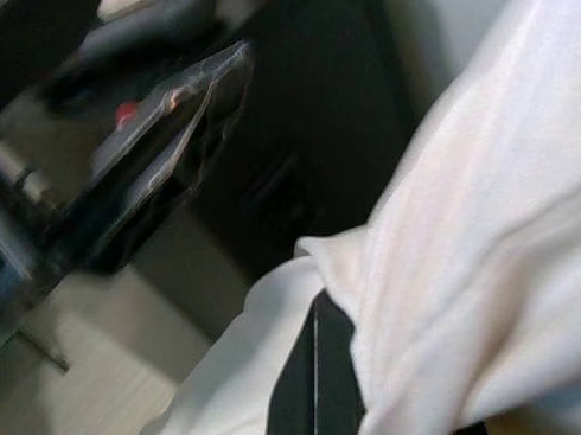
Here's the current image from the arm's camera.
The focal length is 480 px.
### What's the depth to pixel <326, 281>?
Looks like 0.081 metres.

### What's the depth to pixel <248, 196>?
Looks like 0.414 metres.

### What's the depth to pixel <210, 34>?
Looks like 0.417 metres.

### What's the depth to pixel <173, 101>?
Looks like 0.118 metres.

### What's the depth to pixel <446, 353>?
Looks like 0.055 metres.

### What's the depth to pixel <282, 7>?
Looks like 0.422 metres.

